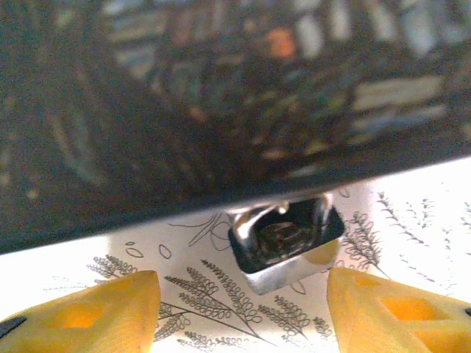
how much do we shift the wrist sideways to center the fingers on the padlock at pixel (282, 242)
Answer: 1.0 centimetres right
